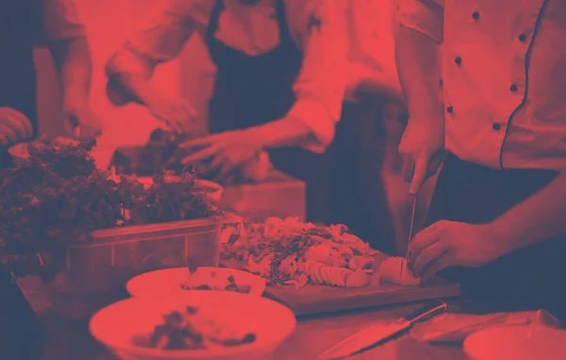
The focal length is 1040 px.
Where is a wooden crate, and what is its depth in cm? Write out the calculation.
Pixel: (268, 198)
Edges: (223, 199), (305, 196)
Span in pixels = √((305 - 223)² + (199 - 196)²) = 82 px
Real span ≈ 19.2 cm
Distance from the camera = focal length · real span / span in pixels = 1040 · 19.2 / 82 = 243.5 cm
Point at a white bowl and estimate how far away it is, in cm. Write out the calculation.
Pixel: (183, 276)
Edges: (125, 285), (264, 280)
Span in pixels = √((264 - 125)² + (285 - 280)²) = 139 px
Real span ≈ 21.4 cm
Distance from the camera = focal length · real span / span in pixels = 1040 · 21.4 / 139 = 160.1 cm
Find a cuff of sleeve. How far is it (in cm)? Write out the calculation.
Pixel: (315, 123)
Edges: (304, 100), (325, 150)
Span in pixels = √((325 - 304)² + (150 - 100)²) = 54 px
Real span ≈ 12.9 cm
Distance from the camera = focal length · real span / span in pixels = 1040 · 12.9 / 54 = 248.4 cm
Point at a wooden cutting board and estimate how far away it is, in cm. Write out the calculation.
Pixel: (354, 295)
Edges: (224, 265), (459, 291)
Span in pixels = √((459 - 224)² + (291 - 265)²) = 236 px
Real span ≈ 38.0 cm
Distance from the camera = focal length · real span / span in pixels = 1040 · 38.0 / 236 = 167.5 cm
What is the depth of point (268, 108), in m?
2.59
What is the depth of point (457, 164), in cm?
187.8
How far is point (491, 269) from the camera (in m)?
1.80
